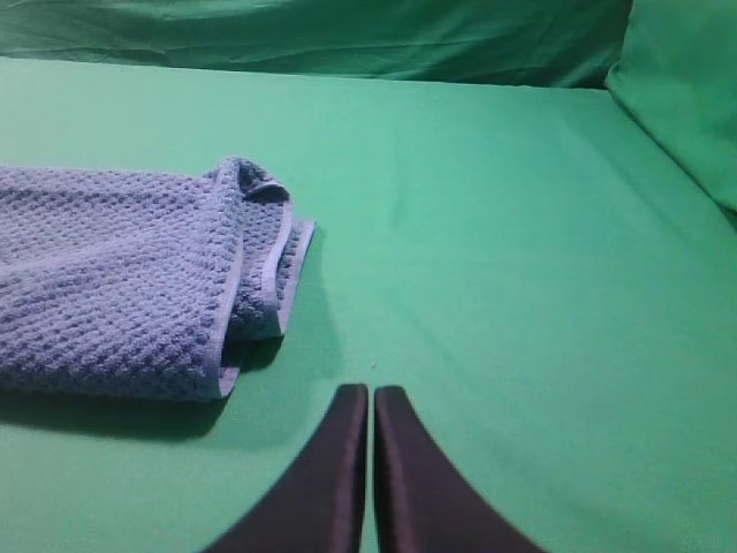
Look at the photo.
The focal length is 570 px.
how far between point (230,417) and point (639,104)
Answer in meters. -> approximately 0.511 m
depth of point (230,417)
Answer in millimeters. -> approximately 280 mm
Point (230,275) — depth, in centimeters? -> approximately 30.2 cm
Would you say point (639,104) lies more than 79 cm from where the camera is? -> no
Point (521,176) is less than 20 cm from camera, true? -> no
